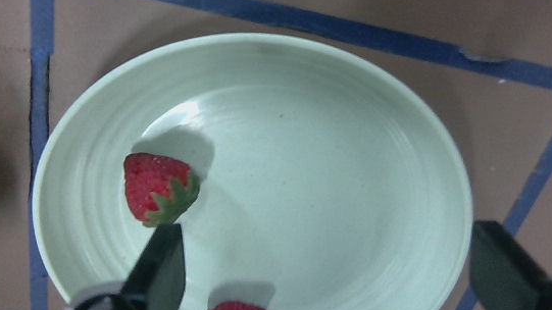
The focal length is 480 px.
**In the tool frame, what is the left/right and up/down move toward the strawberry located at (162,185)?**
Aligning the claw with the strawberry located at (162,185) in the gripper frame takes 66 mm to the left and 2 mm up.

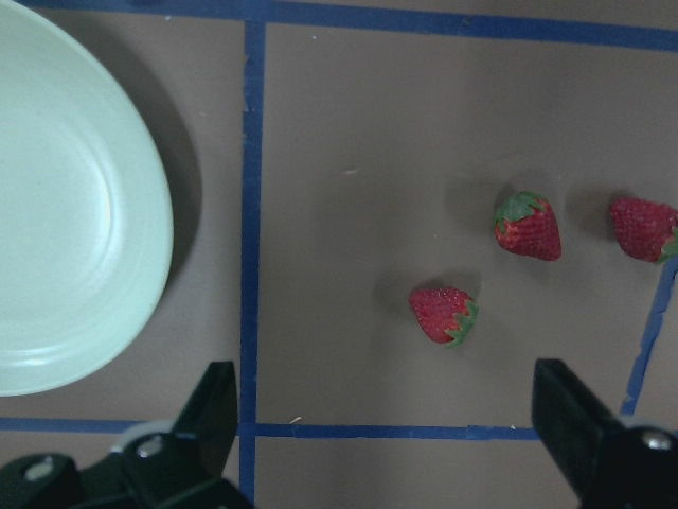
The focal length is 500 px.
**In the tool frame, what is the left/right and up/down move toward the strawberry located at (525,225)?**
Aligning the claw with the strawberry located at (525,225) in the gripper frame takes 73 mm to the right and 34 mm up.

